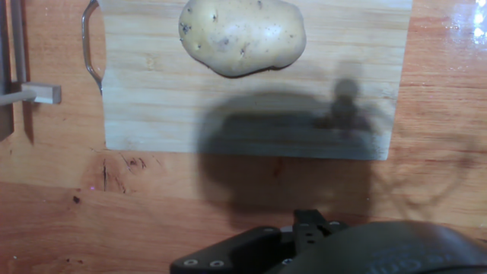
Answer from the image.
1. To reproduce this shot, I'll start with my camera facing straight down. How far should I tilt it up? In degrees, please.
about 14 degrees
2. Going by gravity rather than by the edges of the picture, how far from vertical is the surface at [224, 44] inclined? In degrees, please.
about 76 degrees
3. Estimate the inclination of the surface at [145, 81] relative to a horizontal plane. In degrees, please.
about 3 degrees
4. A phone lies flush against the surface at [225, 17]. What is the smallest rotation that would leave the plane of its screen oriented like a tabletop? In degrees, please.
about 12 degrees
